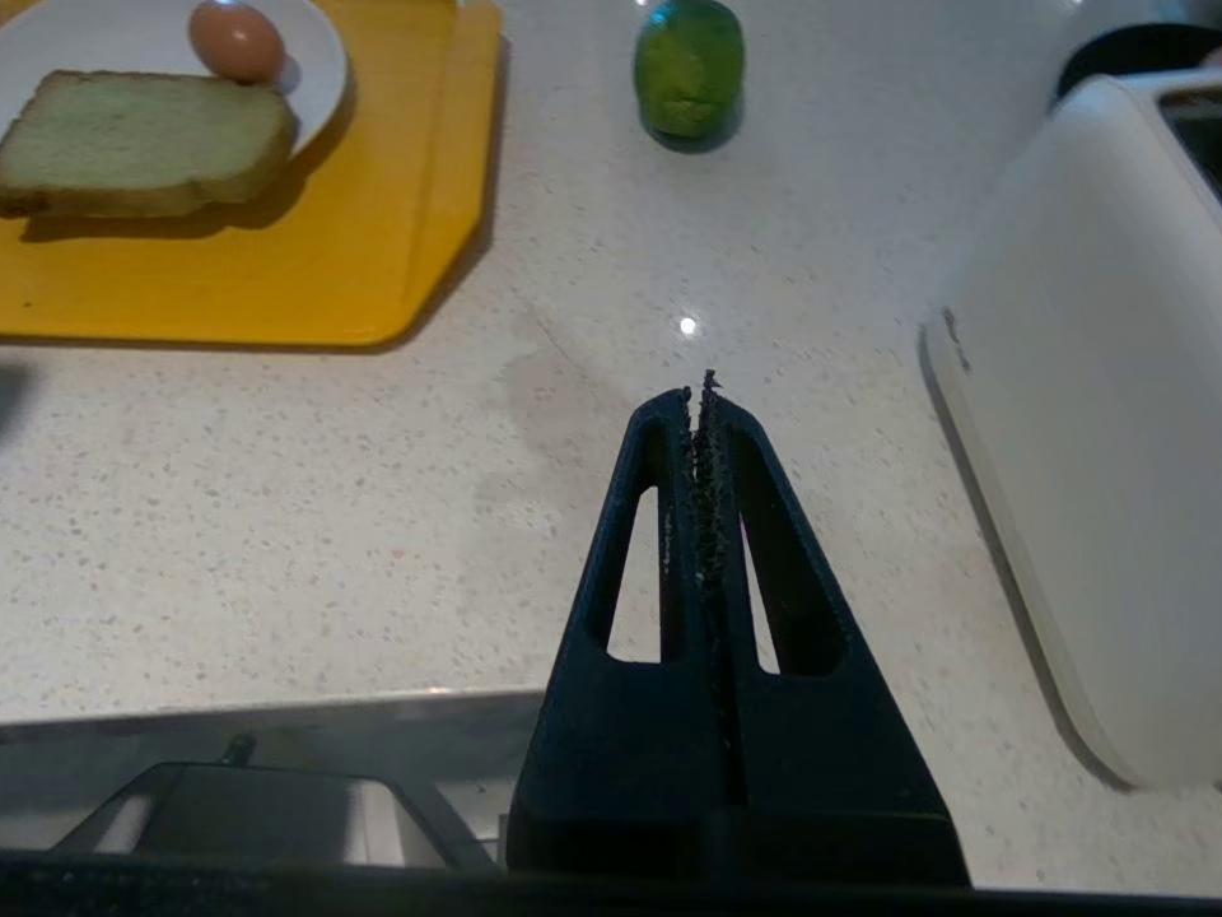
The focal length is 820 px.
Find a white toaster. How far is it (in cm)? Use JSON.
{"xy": [1180, 419], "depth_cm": 25.2}
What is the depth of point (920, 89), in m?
0.521
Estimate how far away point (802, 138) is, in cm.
49.6
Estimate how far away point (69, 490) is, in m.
0.363
